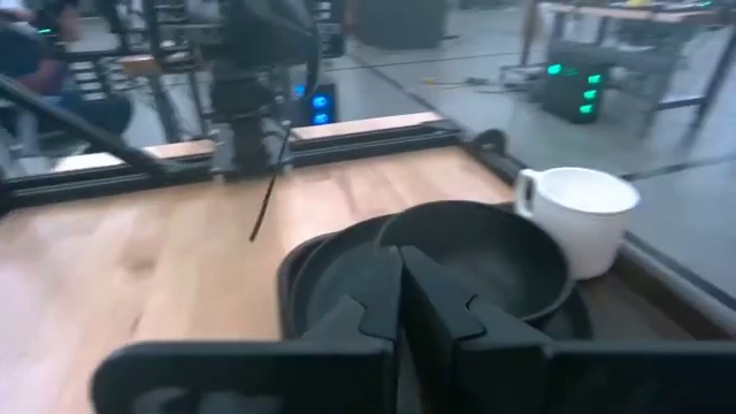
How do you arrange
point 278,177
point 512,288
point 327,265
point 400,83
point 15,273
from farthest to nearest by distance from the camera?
point 400,83
point 278,177
point 15,273
point 327,265
point 512,288

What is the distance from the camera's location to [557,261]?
29.0 centimetres

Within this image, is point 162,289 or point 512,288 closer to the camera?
point 512,288

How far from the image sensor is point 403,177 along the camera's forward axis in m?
0.584

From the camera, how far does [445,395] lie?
70mm

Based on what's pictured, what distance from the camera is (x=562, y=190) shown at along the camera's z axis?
1.185 ft

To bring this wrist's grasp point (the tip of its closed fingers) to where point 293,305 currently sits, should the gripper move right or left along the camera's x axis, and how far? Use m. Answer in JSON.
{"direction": "left", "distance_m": 0.075}

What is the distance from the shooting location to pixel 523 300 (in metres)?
0.305

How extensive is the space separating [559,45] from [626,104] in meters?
0.817

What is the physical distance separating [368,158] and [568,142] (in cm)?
294.0

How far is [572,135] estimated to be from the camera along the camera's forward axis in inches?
124.58

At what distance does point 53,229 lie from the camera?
486 millimetres

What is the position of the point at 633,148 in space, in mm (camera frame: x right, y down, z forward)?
(2069, -449, 2899)

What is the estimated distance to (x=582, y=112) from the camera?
3352 mm

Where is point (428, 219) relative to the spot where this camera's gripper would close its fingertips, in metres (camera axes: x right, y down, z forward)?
(0.045, -0.006, 0.241)

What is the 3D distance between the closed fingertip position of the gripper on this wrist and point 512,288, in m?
0.245

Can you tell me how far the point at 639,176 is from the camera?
8.296 ft

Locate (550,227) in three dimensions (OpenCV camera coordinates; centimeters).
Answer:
(17.1, 2.0, 35.1)

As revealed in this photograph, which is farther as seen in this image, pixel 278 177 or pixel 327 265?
pixel 278 177

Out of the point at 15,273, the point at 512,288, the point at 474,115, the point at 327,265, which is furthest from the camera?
the point at 474,115

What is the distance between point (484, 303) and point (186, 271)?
0.409m

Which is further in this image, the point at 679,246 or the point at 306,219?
the point at 679,246

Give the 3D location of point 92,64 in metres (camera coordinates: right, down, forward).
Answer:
(-1.218, -0.620, 1.620)

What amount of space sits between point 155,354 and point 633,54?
4043 mm

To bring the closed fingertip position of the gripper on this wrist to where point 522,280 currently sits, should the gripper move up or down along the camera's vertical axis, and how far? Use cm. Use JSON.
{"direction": "down", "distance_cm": 4.5}

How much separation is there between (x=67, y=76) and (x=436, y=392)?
2.093 m

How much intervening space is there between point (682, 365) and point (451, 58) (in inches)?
234.09
